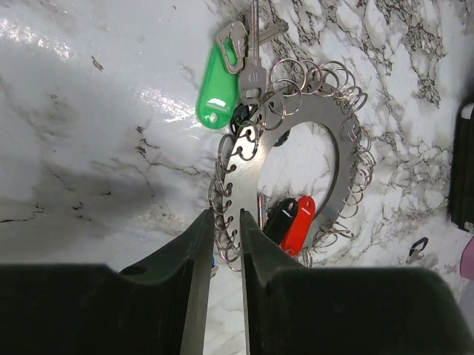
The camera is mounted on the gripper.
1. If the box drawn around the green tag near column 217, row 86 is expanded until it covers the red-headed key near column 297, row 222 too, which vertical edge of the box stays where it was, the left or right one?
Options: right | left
left
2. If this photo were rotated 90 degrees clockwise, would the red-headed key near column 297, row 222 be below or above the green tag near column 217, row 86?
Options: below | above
below
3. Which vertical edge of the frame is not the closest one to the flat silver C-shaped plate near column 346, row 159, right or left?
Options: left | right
left
